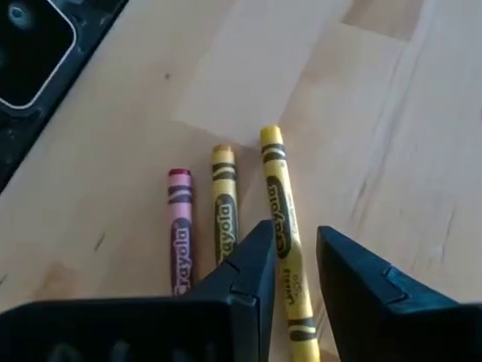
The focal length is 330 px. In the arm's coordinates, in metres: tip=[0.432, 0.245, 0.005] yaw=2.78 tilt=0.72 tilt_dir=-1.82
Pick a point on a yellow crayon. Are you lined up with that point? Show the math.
Yellow crayon: at (292, 277)
Spot straight below the gripper: (304, 238)
Error right in the picture: about -0.004 m
Error up in the picture: about -0.012 m
Picture right, in the arm's axes = (cos(yaw), sin(yaw)) = (cos(2.78), sin(2.78)) = (-0.935, 0.354)
Picture up, in the arm's axes = (-sin(yaw), cos(yaw)) = (-0.354, -0.935)
Move = error right * picture right + error up * picture up = -0.004 * (-0.935, 0.354) + (-0.012) * (-0.354, -0.935) = (0.008, 0.010) m
Target = tip + move = (0.432, 0.245) + (0.008, 0.010) = (0.440, 0.255) m
Length of the move = sqrt(0.008^2 + 0.010^2) = 0.013 m
Lined up (within 0.02 m)? 0.013 < 0.02, so yes
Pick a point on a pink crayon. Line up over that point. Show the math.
Pink crayon: at (181, 195)
Spot straight below the gripper: (304, 238)
Error right in the picture: about -0.045 m
Error up in the picture: about 0.016 m
Picture right, in the arm's axes = (cos(yaw), sin(yaw)) = (cos(2.78), sin(2.78)) = (-0.935, 0.354)
Picture up, in the arm's axes = (-sin(yaw), cos(yaw)) = (-0.354, -0.935)
Move = error right * picture right + error up * picture up = -0.045 * (-0.935, 0.354) + 0.016 * (-0.354, -0.935) = (0.036, -0.031) m
Target = tip + move = (0.432, 0.245) + (0.036, -0.031) = (0.468, 0.214) m
Length of the move = sqrt(0.036^2 + (-0.031)^2) = 0.048 m
Lined up to begin with (within 0.02 m)? 0.048 >= 0.02, so no
